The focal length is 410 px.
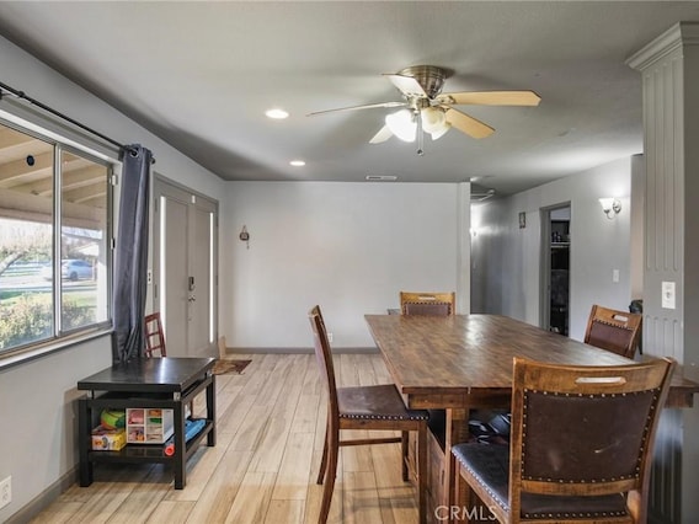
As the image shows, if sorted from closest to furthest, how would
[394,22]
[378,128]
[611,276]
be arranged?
[394,22], [378,128], [611,276]

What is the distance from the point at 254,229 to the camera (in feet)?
18.1

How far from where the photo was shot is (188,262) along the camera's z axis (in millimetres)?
4291

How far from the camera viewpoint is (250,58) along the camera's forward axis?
6.77 feet

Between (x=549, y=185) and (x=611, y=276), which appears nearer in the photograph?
(x=611, y=276)

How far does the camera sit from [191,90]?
247 centimetres

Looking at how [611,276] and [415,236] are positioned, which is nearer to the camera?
[611,276]

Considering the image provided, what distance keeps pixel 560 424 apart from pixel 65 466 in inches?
99.4

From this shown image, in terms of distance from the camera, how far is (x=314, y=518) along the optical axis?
6.62ft

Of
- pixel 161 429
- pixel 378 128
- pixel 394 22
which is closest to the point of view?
pixel 394 22

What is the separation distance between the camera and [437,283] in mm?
5570

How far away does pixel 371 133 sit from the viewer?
3.31 meters

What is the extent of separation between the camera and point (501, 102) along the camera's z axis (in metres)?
2.05

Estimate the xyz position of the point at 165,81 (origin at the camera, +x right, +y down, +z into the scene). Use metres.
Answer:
(-1.07, -1.05, 2.35)

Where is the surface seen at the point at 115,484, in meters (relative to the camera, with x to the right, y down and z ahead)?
(-1.36, 1.29, 2.33)

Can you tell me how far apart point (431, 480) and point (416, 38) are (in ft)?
6.96

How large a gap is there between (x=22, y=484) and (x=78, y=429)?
1.31 ft

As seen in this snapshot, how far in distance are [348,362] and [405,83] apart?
374cm

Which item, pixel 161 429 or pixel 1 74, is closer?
pixel 1 74

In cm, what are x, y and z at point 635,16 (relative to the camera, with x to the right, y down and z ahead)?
(120, -103, 172)

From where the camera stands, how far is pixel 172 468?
95.2 inches

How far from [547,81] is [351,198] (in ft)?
11.1

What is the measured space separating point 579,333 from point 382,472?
139 inches
